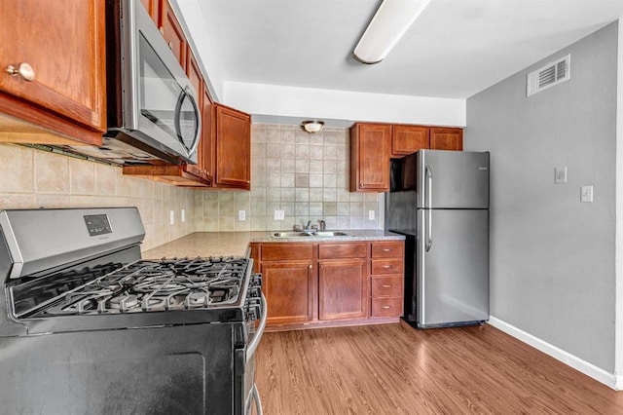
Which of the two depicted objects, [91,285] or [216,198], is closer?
[91,285]

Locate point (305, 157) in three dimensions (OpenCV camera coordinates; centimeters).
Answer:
(-7, -57, 344)

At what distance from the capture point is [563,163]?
7.57 feet

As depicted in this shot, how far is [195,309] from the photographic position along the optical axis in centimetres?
81

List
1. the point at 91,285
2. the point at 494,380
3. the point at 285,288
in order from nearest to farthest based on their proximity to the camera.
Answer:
the point at 91,285 → the point at 494,380 → the point at 285,288

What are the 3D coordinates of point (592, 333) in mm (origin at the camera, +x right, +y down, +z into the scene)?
(1915, 860, 2080)

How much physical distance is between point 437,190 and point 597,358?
161 centimetres

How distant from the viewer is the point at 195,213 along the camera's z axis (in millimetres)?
3229

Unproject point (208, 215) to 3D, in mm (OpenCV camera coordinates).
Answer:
(-1099, 89, 3264)

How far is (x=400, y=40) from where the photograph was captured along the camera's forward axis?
7.21 feet

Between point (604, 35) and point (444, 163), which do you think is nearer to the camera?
point (604, 35)

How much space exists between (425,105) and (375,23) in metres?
1.73

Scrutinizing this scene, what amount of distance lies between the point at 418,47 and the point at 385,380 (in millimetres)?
2389

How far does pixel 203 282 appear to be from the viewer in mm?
1087

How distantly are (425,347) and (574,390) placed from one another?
0.93 metres

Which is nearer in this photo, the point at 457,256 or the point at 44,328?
the point at 44,328

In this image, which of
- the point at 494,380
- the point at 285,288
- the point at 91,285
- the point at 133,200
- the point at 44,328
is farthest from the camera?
the point at 285,288

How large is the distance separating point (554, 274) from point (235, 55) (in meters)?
3.04

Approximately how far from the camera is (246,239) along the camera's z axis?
2.70 m

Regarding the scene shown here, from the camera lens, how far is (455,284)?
2.91 meters

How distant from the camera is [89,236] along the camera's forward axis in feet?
3.57

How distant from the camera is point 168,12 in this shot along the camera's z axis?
4.40 feet

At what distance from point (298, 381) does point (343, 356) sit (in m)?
0.47
